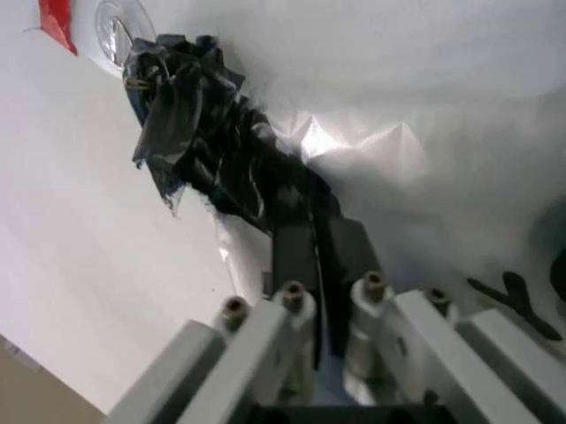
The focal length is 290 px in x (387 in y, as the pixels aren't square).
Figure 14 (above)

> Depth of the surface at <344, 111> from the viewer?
About 0.126 meters
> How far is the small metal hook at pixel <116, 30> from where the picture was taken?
About 0.155 meters
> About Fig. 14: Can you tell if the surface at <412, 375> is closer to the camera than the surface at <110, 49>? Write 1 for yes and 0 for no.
1
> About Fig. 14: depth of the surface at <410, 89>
About 0.113 meters
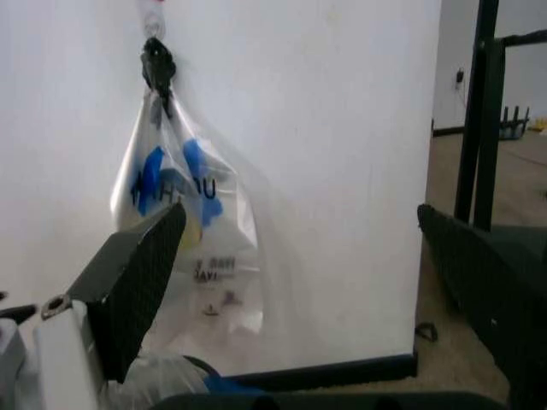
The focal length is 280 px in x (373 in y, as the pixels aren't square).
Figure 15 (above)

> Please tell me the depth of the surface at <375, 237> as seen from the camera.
About 0.589 meters
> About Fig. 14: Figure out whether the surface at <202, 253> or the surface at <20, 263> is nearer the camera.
The surface at <202, 253>
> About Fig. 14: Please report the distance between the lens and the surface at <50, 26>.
About 0.173 meters
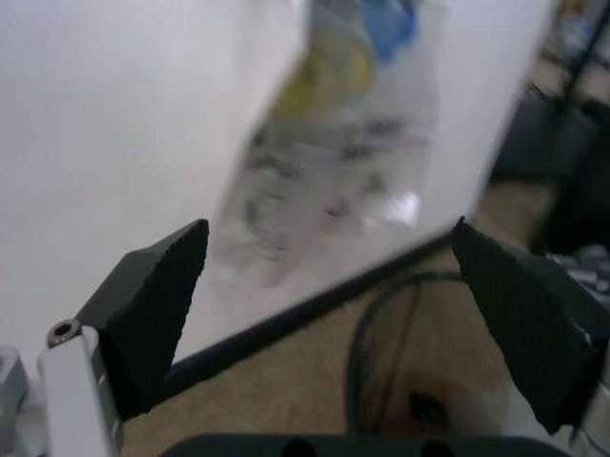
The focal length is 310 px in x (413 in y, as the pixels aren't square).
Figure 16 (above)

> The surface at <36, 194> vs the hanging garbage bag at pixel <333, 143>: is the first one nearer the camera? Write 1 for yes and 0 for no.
1
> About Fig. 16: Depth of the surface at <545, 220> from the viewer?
About 0.765 meters
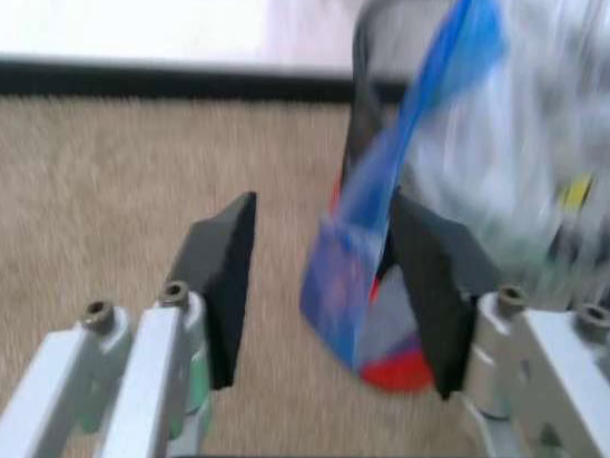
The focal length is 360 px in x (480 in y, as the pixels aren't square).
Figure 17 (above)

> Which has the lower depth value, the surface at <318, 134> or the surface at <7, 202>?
The surface at <7, 202>
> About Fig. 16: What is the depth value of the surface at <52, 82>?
About 0.237 meters
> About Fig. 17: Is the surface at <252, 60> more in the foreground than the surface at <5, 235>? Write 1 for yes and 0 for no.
0
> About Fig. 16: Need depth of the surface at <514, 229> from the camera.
About 0.857 meters
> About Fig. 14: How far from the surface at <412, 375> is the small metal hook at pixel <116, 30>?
About 0.182 meters
